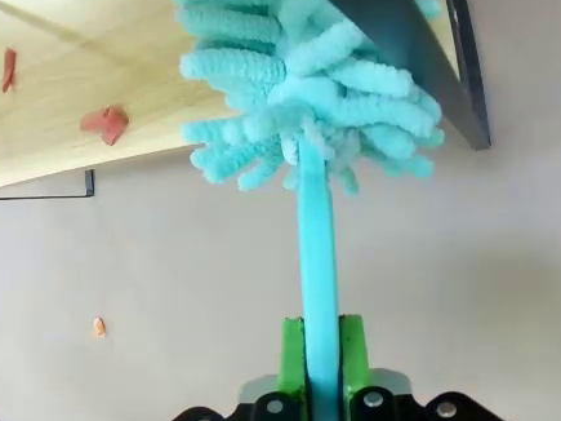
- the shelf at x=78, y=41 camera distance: 25.7 centimeters
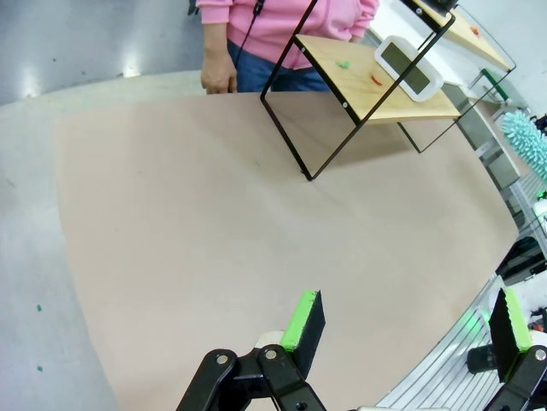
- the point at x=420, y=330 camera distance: 56.8 centimeters
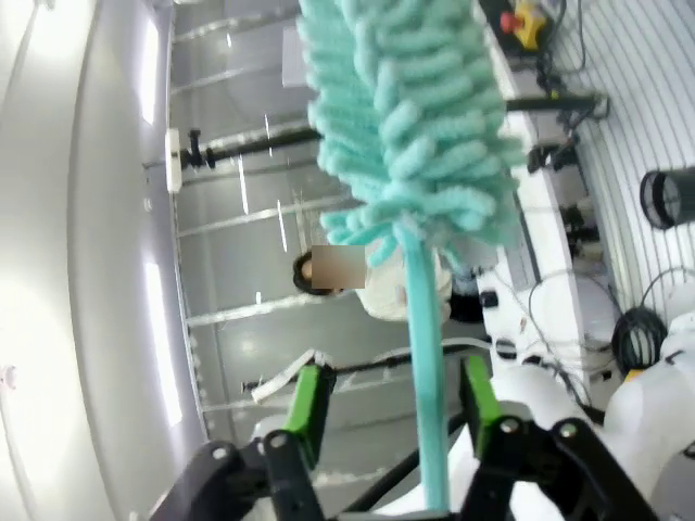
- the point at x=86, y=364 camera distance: 158.2 centimeters
